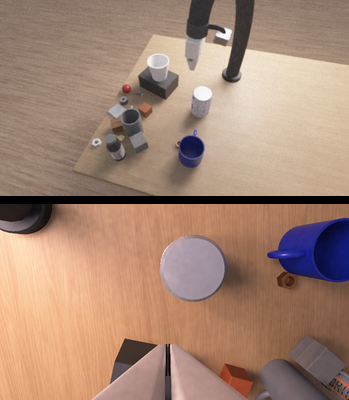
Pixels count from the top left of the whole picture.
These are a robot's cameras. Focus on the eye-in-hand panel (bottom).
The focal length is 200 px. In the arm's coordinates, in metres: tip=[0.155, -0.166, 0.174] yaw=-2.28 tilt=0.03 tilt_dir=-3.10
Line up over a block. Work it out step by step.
Block: at (236, 378)
Spot straight below the gripper: (165, 295)
Offset right in the image ≈ 0.113 m
Offset up in the image ≈ -0.128 m
Image right, in the arm's axes = (cos(yaw), sin(yaw)) = (cos(-2.28), sin(-2.28)) = (-0.651, -0.759)
Image up, in the arm's axes = (-sin(yaw), cos(yaw)) = (0.759, -0.651)
Move = offset right × image right + offset up × image up = 0.113 × (-0.651, -0.759) + (-0.128) × (0.759, -0.651) = (-0.171, -0.002) m
Target = tip + move = (0.155, -0.166) + (-0.171, -0.002) = (-0.016, -0.168) m
Distance to move = √((-0.171)² + (-0.002)²) = 0.171 m
Lined up to begin with (within 0.02 m)? 0.171 ≥ 0.02, so no
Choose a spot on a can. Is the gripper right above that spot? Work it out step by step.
Can: at (193, 268)
Spot straight below the gripper: (165, 295)
Offset right in the image ≈ 0.030 m
Offset up in the image ≈ 0.056 m
Image right, in the arm's axes = (cos(yaw), sin(yaw)) = (cos(-2.28), sin(-2.28)) = (-0.651, -0.759)
Image up, in the arm's axes = (-sin(yaw), cos(yaw)) = (0.759, -0.651)
Move = offset right × image right + offset up × image up = 0.030 × (-0.651, -0.759) + 0.056 × (0.759, -0.651) = (0.023, -0.059) m
Target = tip + move = (0.155, -0.166) + (0.023, -0.059) = (0.178, -0.225) m
Distance to move = √(0.023² + (-0.059)²) = 0.063 m
Lined up (within 0.02 m)? 0.063 ≥ 0.02, so no
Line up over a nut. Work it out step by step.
Nut: at (291, 281)
Spot straight below the gripper: (165, 295)
Offset right in the image ≈ 0.212 m
Offset up in the image ≈ 0.024 m
Image right, in the arm's axes = (cos(yaw), sin(yaw)) = (cos(-2.28), sin(-2.28)) = (-0.651, -0.759)
Image up, in the arm's axes = (-sin(yaw), cos(yaw)) = (0.759, -0.651)
Move = offset right × image right + offset up × image up = 0.212 × (-0.651, -0.759) + 0.024 × (0.759, -0.651) = (-0.120, -0.177) m
Target = tip + move = (0.155, -0.166) + (-0.120, -0.177) = (0.035, -0.343) m
Distance to move = √((-0.120)² + (-0.177)²) = 0.214 m
Lined up to begin with (within 0.02 m)? 0.214 ≥ 0.02, so no
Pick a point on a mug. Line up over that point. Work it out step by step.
Mug: at (296, 396)
Spot straight below the gripper: (165, 295)
Offset right in the image ≈ 0.183 m
Offset up in the image ≈ -0.129 m
Image right, in the arm's axes = (cos(yaw), sin(yaw)) = (cos(-2.28), sin(-2.28)) = (-0.651, -0.759)
Image up, in the arm's axes = (-sin(yaw), cos(yaw)) = (0.759, -0.651)
Move = offset right × image right + offset up × image up = 0.183 × (-0.651, -0.759) + (-0.129) × (0.759, -0.651) = (-0.217, -0.055) m
Target = tip + move = (0.155, -0.166) + (-0.217, -0.055) = (-0.062, -0.221) m
Distance to move = √((-0.217)² + (-0.055)²) = 0.224 m
Lined up to begin with (within 0.02 m)? 0.224 ≥ 0.02, so no
